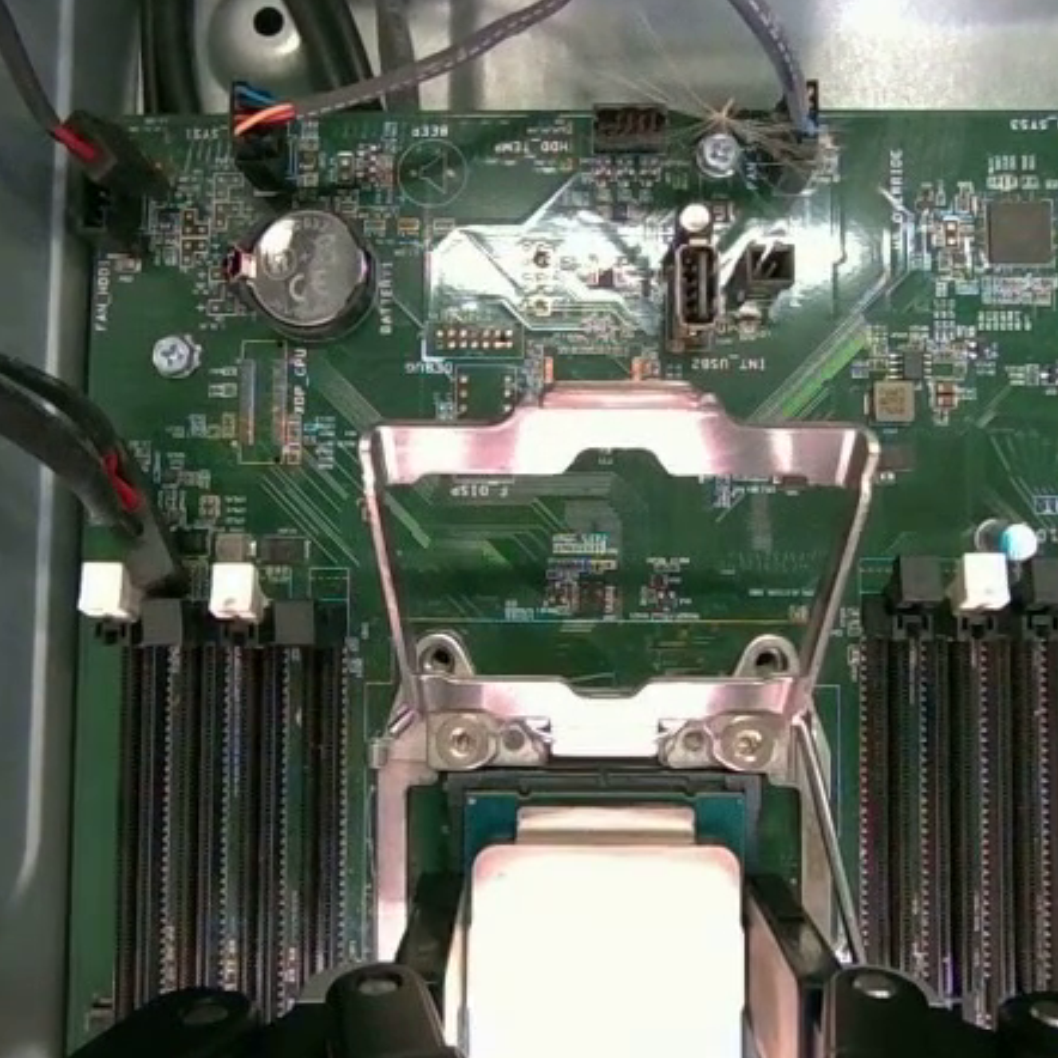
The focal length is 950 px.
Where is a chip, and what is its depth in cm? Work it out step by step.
Location: (1018, 235)
Edge pixels: (987, 232), (1052, 232)
Size in pixels = 1052 − 987 = 65 px
Real size ≈ 1.1 cm
Distance = focal length × real size / size in pixels = 950 × 1.1 / 65 = 16.1 cm
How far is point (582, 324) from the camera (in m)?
0.164
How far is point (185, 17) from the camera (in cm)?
18.5
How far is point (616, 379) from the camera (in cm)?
16.5
